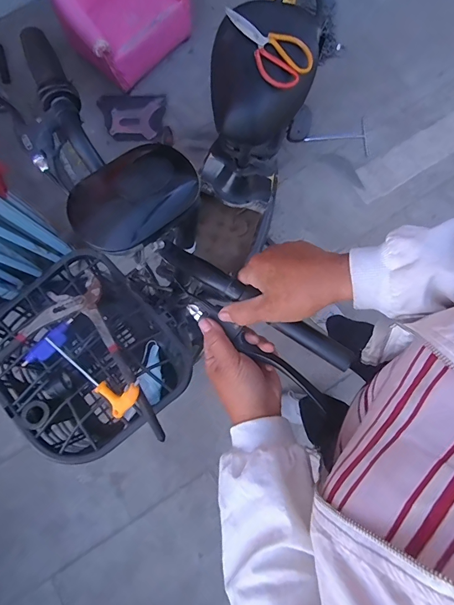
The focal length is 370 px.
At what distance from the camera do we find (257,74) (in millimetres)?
743

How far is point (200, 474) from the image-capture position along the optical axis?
1.368 m

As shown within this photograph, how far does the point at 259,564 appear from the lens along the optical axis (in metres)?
0.321

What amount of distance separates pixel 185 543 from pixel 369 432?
1.088m

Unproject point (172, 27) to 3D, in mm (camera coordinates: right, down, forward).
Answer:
(-224, -1136, 1469)

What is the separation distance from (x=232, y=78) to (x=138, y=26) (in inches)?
37.80

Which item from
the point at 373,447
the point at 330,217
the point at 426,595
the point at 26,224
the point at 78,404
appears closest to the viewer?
the point at 426,595

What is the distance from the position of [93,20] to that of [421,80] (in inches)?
53.69

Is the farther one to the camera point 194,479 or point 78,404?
point 194,479

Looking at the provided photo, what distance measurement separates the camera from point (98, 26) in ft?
4.452

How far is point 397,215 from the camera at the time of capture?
4.991 feet

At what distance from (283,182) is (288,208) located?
4.29 inches

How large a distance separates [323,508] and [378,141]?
5.308 feet

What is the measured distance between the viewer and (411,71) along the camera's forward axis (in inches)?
59.59

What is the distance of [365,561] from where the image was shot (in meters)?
0.214

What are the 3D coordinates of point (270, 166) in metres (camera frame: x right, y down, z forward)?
(0.138, -0.431, 1.133)

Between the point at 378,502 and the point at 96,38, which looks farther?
the point at 96,38

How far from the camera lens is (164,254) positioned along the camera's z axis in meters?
0.453

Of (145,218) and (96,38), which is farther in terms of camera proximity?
(96,38)

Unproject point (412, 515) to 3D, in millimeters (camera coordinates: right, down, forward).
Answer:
(102, 116, 206)

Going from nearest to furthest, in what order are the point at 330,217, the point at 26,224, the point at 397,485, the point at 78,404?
the point at 397,485, the point at 78,404, the point at 26,224, the point at 330,217

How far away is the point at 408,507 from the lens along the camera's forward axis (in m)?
0.212

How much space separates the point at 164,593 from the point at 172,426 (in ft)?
1.507
